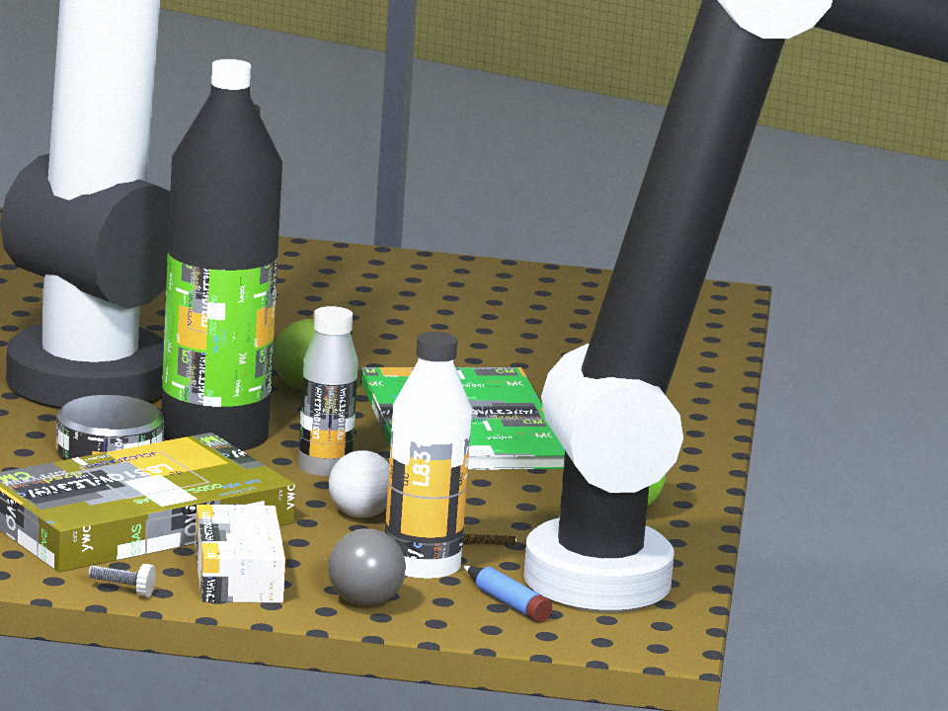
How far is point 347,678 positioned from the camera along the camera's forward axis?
4.018 meters

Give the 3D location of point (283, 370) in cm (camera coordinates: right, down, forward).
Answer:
(-15.9, 1.3, 301.1)

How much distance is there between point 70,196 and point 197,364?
0.603 feet

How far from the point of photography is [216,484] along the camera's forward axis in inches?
107.78

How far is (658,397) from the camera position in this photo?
102.24 inches

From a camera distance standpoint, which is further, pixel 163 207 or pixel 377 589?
pixel 163 207

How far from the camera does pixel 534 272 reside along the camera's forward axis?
11.084 ft

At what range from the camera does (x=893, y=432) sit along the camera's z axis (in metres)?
4.877

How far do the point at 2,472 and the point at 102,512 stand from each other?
10.5 cm

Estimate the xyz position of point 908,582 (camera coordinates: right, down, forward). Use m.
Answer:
(0.531, 0.277, 4.388)

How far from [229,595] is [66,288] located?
0.439 metres

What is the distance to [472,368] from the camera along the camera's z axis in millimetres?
3081

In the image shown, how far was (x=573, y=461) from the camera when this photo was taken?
260.4 cm

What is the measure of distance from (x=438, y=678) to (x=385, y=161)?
2587 mm

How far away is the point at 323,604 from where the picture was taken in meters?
2.621

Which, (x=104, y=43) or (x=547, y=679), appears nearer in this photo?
(x=547, y=679)

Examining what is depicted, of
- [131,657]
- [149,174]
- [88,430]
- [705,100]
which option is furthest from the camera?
[149,174]
